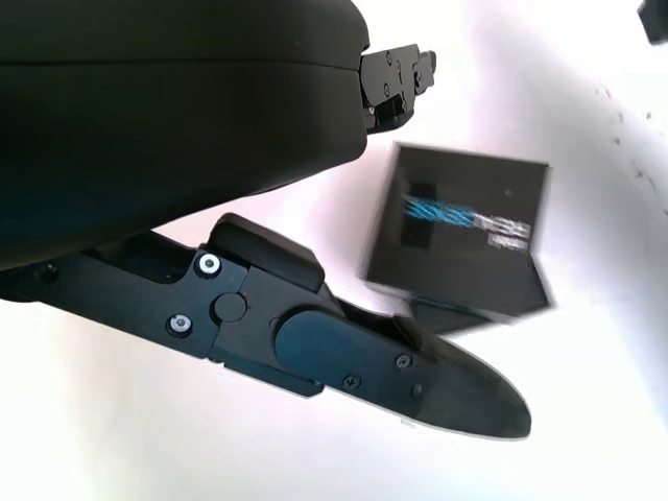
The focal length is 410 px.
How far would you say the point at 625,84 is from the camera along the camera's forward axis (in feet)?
0.988
